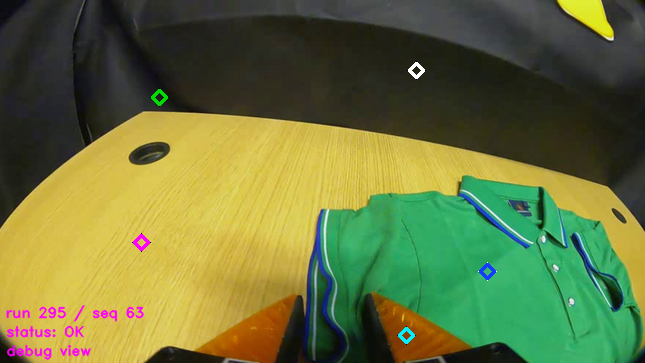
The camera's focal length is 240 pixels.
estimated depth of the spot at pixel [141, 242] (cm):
16
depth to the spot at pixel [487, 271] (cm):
15
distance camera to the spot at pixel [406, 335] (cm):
8
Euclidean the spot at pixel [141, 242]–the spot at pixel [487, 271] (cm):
30
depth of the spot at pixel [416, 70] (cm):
24
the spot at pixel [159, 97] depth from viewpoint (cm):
31
